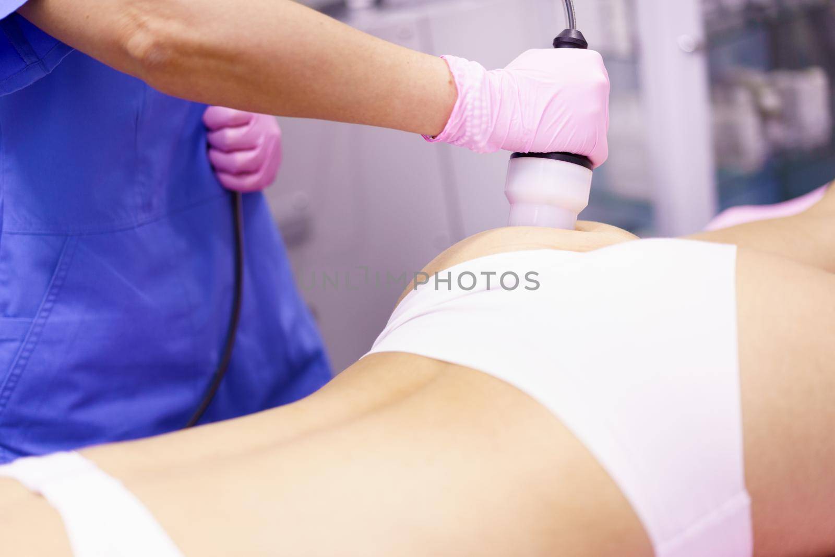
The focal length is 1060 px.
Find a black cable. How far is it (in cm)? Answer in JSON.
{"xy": [232, 320], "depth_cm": 110.3}
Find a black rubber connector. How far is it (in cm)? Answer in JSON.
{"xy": [558, 157], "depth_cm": 86.6}
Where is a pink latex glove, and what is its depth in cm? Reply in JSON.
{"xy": [533, 105], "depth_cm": 87.6}
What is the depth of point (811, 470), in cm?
73.8
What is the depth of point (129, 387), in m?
1.02
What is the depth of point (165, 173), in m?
1.02
